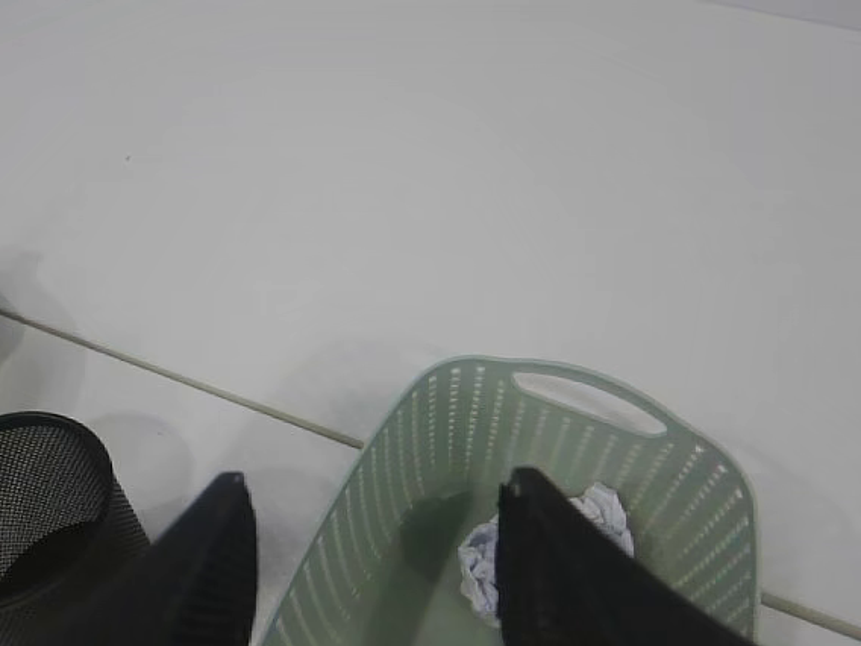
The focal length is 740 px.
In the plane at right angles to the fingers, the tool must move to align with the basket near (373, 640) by 0.2 cm right and 19.7 cm down.
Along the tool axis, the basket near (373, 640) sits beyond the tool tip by 15.5 cm.
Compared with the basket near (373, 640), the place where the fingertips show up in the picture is higher.
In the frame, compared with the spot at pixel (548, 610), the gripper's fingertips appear higher.
